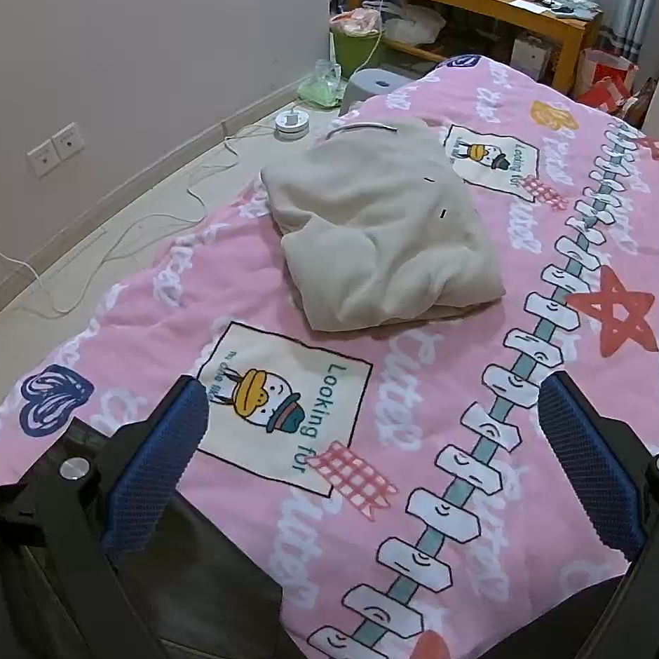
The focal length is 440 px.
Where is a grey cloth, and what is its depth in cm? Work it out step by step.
Position in the image: (385, 238)
Edges: (287, 262), (469, 195)
Size in the image = sqrt((469 - 287)^2 + (262 - 195)^2) = 194 px
Actual size: about 24.6 cm
Depth = focal length * actual size / size in the image = 440 * 24.6 / 194 = 55.8 cm
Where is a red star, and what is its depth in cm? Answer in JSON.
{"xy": [603, 303], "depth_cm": 58.3}
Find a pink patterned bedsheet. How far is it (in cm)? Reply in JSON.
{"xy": [385, 468], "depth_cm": 43.7}
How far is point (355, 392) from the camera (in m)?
0.489
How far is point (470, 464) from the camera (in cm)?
44.1
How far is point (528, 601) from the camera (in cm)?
34.3
